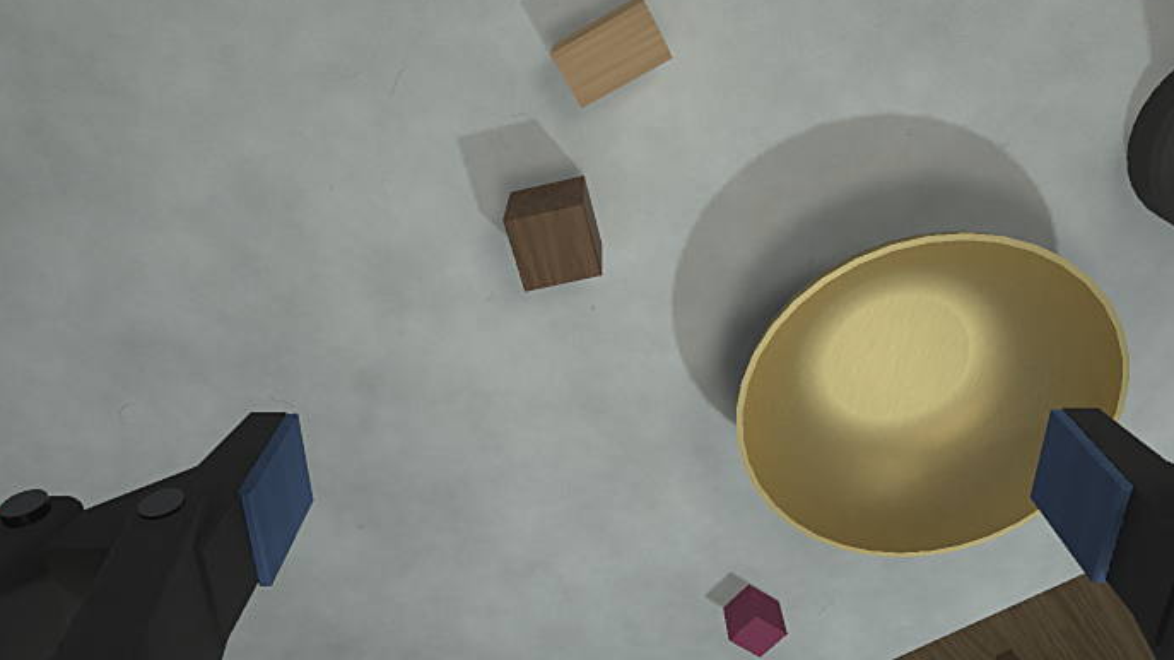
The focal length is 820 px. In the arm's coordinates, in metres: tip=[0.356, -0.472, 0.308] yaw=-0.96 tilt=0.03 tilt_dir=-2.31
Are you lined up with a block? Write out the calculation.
Block: at (610, 52)
Going straight down, the gripper lands at: (621, 70)
Gap right in the image: about -0.004 m
Gap up in the image: about 0.008 m
Image right, in the arm's axes = (cos(yaw), sin(yaw)) = (cos(-0.96), sin(-0.96)) = (0.574, -0.819)
Image up, in the arm's axes = (-sin(yaw), cos(yaw)) = (0.819, 0.574)
Move = gap right * image right + gap up * image up = -0.004 * (0.574, -0.819) + 0.008 * (0.819, 0.574) = (0.004, 0.008) m
New position = tip + move = (0.356, -0.472) + (0.004, 0.008) = (0.360, -0.464) m
Length of the move = sqrt(0.004^2 + 0.008^2) = 0.009 m
Lined up (within 0.02 m)? 0.009 < 0.02, so yes
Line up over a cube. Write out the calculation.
Cube: at (554, 233)
Going straight down, the gripper lands at: (621, 70)
Gap right in the image: about -0.029 m
Gap up in the image: about -0.066 m
Image right, in the arm's axes = (cos(yaw), sin(yaw)) = (cos(-0.96), sin(-0.96)) = (0.574, -0.819)
Image up, in the arm's axes = (-sin(yaw), cos(yaw)) = (0.819, 0.574)
Move = gap right * image right + gap up * image up = -0.029 * (0.574, -0.819) + (-0.066) * (0.819, 0.574) = (-0.071, -0.014) m
New position = tip + move = (0.356, -0.472) + (-0.071, -0.014) = (0.285, -0.486) m
Length of the move = sqrt((-0.071)^2 + (-0.014)^2) = 0.072 m
Lined up before moving (within 0.02 m)? 0.072 >= 0.02, so no
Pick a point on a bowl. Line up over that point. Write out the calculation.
Bowl: at (923, 390)
Going straight down, the gripper lands at: (621, 70)
Gap right in the image: about 0.157 m
Gap up in the image: about -0.171 m
Image right, in the arm's axes = (cos(yaw), sin(yaw)) = (cos(-0.96), sin(-0.96)) = (0.574, -0.819)
Image up, in the arm's axes = (-sin(yaw), cos(yaw)) = (0.819, 0.574)
Move = gap right * image right + gap up * image up = 0.157 * (0.574, -0.819) + (-0.171) * (0.819, 0.574) = (-0.050, -0.227) m
New position = tip + move = (0.356, -0.472) + (-0.050, -0.227) = (0.306, -0.699) m
Length of the move = sqrt((-0.050)^2 + (-0.227)^2) = 0.232 m
Lined up before moving (within 0.02 m)? 0.232 >= 0.02, so no
